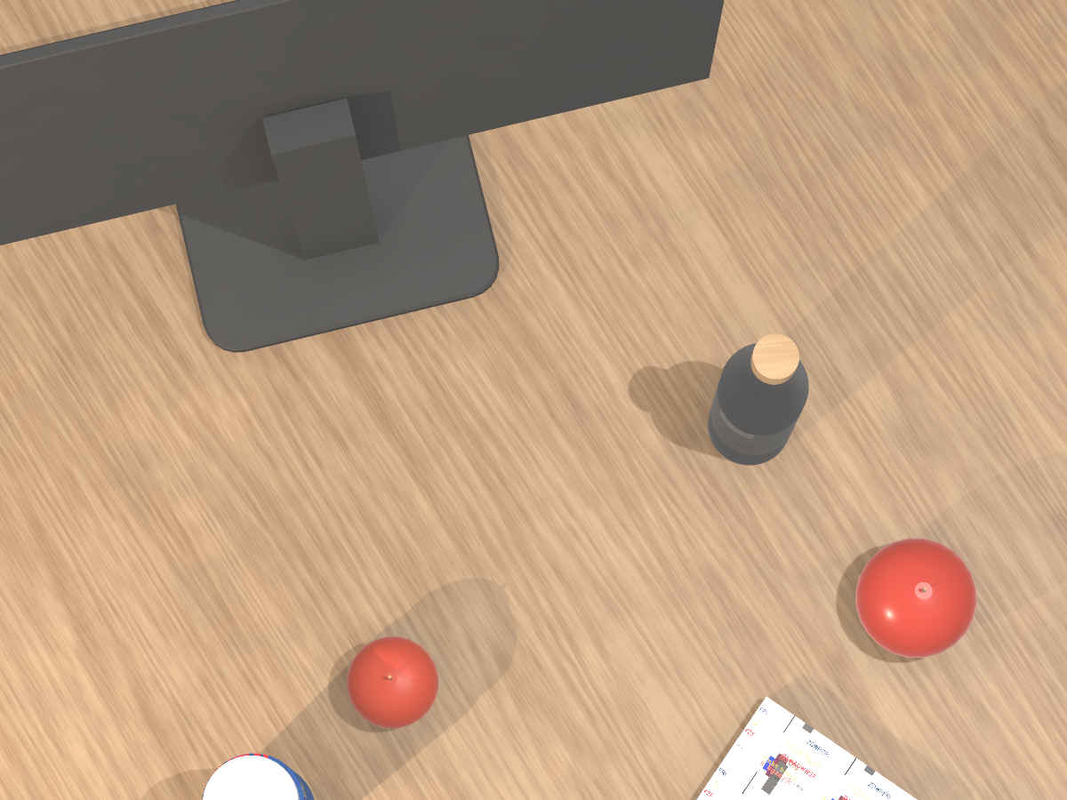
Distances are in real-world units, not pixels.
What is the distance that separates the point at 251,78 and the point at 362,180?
0.622 feet

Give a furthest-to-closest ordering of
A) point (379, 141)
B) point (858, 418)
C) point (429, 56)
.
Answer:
point (858, 418) > point (379, 141) > point (429, 56)

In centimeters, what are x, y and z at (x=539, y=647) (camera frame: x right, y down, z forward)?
(0.4, 17.6, 200.2)

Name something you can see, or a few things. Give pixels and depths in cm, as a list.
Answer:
- bottle (758,401): 186.3 cm

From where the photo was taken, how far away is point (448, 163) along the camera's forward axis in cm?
206.2

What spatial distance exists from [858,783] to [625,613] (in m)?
0.202

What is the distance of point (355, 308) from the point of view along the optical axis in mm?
2041

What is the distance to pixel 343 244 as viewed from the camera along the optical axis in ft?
6.664

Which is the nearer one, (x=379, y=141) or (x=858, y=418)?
(x=379, y=141)

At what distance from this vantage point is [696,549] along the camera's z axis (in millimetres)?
2016

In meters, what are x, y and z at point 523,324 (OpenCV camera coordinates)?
(-0.007, -0.055, 2.049)

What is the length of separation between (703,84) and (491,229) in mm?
194

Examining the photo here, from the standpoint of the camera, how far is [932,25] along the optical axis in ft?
6.868

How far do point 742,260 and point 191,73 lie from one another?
1.735 ft

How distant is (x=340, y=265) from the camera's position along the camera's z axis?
204.7 cm

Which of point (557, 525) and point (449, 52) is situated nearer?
point (449, 52)

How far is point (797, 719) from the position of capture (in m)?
1.973

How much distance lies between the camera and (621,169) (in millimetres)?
2072
